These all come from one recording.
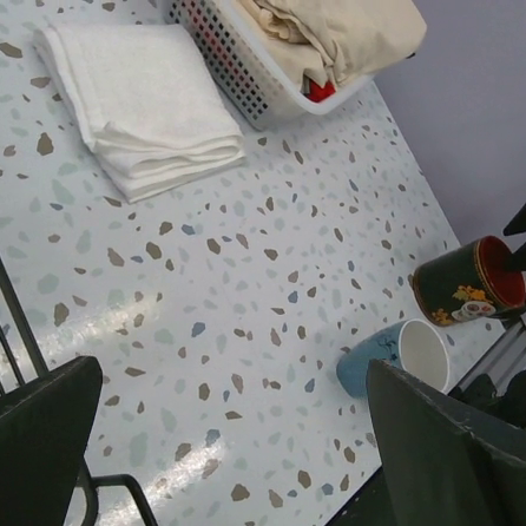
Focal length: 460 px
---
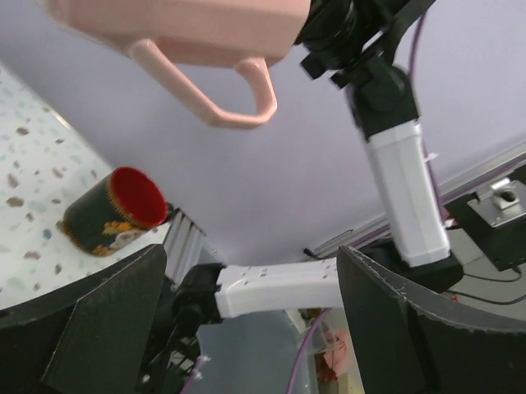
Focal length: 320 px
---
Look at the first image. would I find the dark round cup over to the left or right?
right
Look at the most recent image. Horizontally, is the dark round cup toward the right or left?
left
